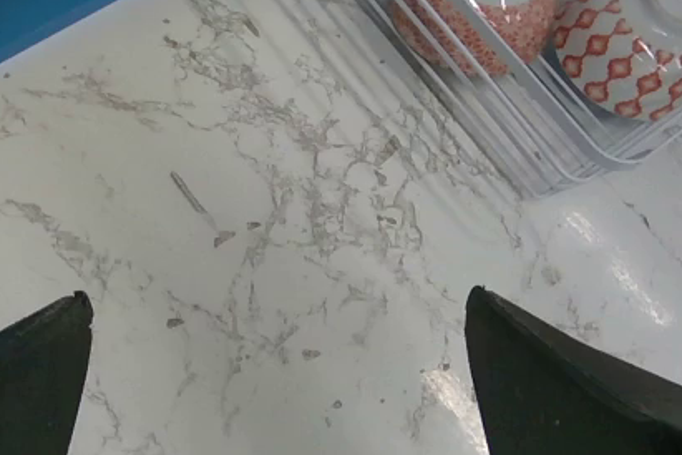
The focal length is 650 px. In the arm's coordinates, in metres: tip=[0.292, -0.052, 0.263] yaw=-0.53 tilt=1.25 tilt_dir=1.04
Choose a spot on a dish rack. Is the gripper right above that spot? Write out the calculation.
Dish rack: at (548, 140)
Where the gripper would land: (275, 411)
Gap right in the image ≈ 0.191 m
Gap up in the image ≈ 0.184 m
Image right, in the arm's axes = (cos(yaw), sin(yaw)) = (cos(-0.53), sin(-0.53)) = (0.863, -0.506)
Image up, in the arm's axes = (-sin(yaw), cos(yaw)) = (0.506, 0.863)
Move = gap right × image right + gap up × image up = 0.191 × (0.863, -0.506) + 0.184 × (0.506, 0.863) = (0.258, 0.062) m
Target = tip + move = (0.292, -0.052) + (0.258, 0.062) = (0.550, 0.010) m
Distance to move = √(0.258² + 0.062²) = 0.265 m
Lined up (within 0.02 m)? 0.265 ≥ 0.02, so no
